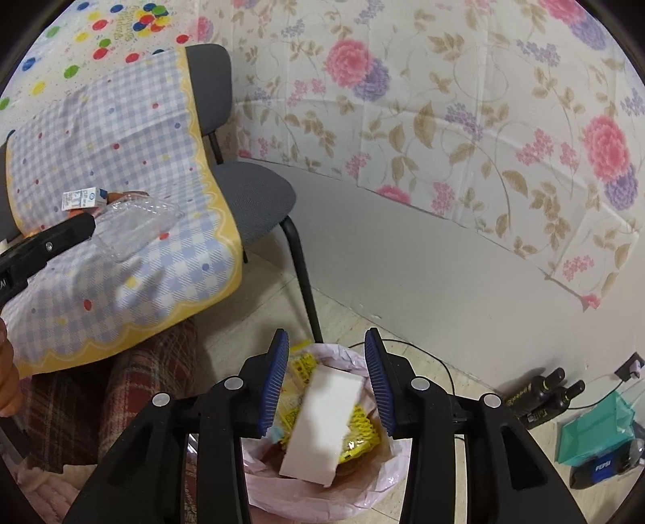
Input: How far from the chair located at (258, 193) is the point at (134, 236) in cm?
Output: 20.2 centimeters
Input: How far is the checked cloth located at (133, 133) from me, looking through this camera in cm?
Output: 37.1 centimeters
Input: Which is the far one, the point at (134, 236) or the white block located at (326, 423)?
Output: The white block located at (326, 423)
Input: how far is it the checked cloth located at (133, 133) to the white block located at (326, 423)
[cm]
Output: 71.3 centimeters
